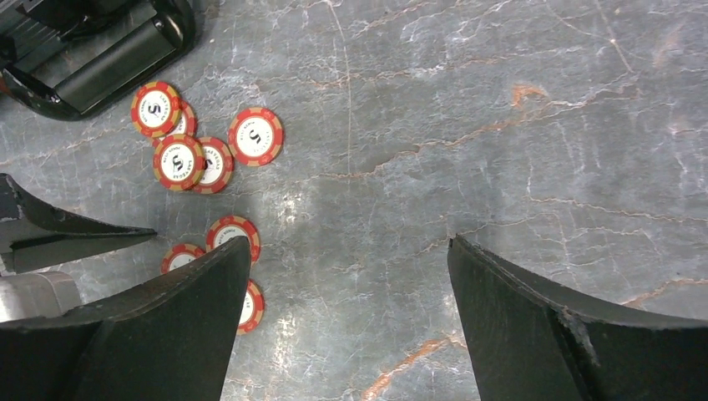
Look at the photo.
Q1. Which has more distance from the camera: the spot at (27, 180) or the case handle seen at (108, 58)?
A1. the spot at (27, 180)

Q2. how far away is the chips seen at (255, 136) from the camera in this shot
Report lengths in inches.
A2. 9.5 inches

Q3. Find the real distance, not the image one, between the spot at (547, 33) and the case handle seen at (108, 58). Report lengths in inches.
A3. 11.0 inches

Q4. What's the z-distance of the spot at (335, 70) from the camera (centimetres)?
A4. 23.5 centimetres

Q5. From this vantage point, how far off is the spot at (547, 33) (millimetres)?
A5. 210 millimetres

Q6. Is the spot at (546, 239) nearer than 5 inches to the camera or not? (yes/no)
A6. no

